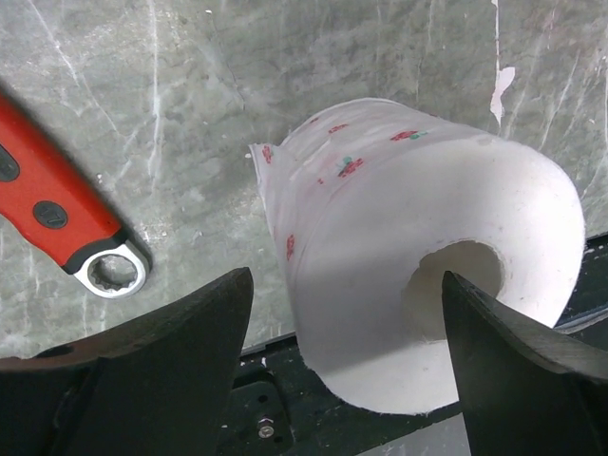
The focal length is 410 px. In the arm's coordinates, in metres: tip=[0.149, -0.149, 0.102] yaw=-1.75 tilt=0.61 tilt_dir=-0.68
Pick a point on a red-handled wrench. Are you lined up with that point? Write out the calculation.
Red-handled wrench: at (21, 176)
Where the gripper would land, going straight down: (345, 278)
Error right in the picture ≈ -0.123 m
Error up in the picture ≈ 0.028 m
Picture right, in the arm's axes = (cos(yaw), sin(yaw)) = (cos(-1.75), sin(-1.75)) = (-0.178, -0.984)
Picture up, in the arm's axes = (-sin(yaw), cos(yaw)) = (0.984, -0.178)
Move = error right · picture right + error up · picture up = -0.123 · (-0.178, -0.984) + 0.028 · (0.984, -0.178) = (0.049, 0.116) m
Goal = tip + move = (0.149, -0.149) + (0.049, 0.116) = (0.198, -0.033) m
Length of the move = √(0.049² + 0.116²) = 0.126 m
Lined up (within 0.02 m)? 0.126 ≥ 0.02, so no
